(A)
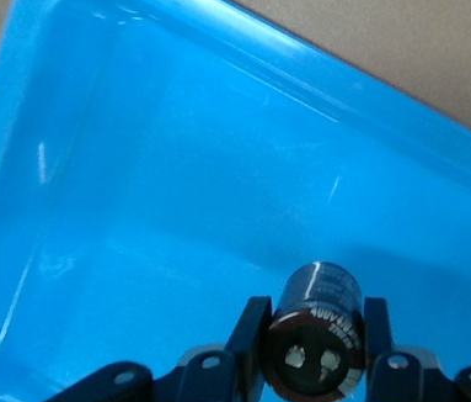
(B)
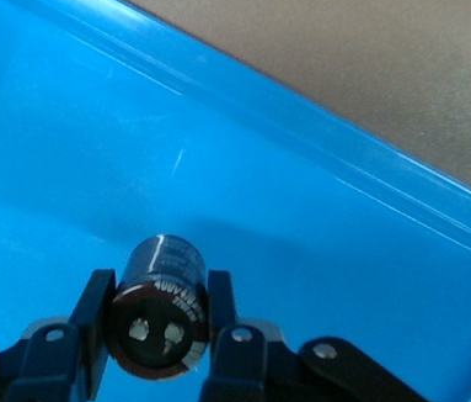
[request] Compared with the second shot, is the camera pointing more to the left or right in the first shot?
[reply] Left
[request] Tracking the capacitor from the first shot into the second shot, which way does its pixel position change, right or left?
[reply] Left
